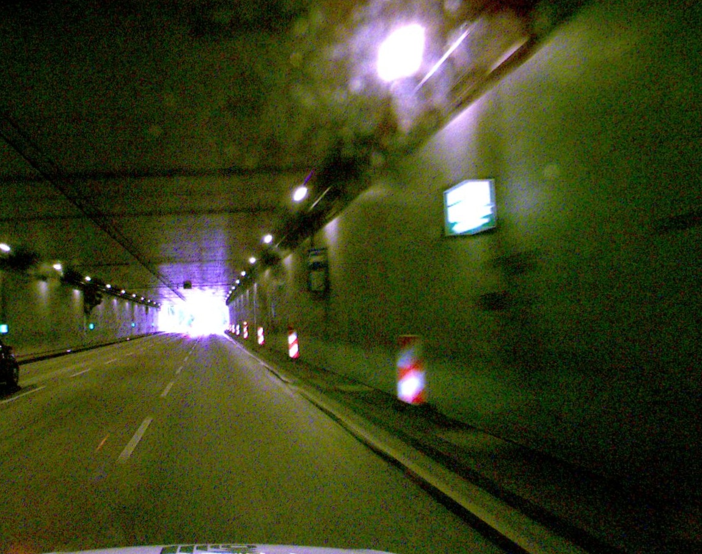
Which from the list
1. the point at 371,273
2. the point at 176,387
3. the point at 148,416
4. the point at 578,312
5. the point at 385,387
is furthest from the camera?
the point at 176,387

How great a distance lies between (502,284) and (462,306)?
1.11 meters

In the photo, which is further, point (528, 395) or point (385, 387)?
point (385, 387)

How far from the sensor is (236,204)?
17979 millimetres

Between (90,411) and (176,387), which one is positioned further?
(176,387)

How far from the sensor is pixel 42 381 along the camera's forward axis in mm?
15230

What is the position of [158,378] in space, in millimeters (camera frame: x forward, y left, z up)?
(16238, 5548, -2877)

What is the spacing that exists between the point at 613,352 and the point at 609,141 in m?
1.76

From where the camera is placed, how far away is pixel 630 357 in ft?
18.1

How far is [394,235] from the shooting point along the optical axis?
11.3 meters

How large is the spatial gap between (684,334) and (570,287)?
135 centimetres

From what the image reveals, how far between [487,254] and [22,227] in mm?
16904

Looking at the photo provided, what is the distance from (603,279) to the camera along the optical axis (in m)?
5.80

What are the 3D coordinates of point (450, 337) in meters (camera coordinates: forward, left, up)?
(8.97, -1.30, -0.86)

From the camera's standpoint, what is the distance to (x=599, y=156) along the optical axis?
5.88 m

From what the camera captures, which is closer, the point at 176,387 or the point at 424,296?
the point at 424,296

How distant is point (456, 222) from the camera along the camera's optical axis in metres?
8.69

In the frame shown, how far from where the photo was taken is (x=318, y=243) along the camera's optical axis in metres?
18.5

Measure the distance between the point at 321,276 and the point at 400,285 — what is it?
6.09m

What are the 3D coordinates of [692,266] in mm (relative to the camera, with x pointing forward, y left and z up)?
(4942, -2294, 49)

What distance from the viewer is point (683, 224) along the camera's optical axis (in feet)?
16.3

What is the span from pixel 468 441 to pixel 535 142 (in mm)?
3257

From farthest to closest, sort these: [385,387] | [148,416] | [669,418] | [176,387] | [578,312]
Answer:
[176,387]
[385,387]
[148,416]
[578,312]
[669,418]
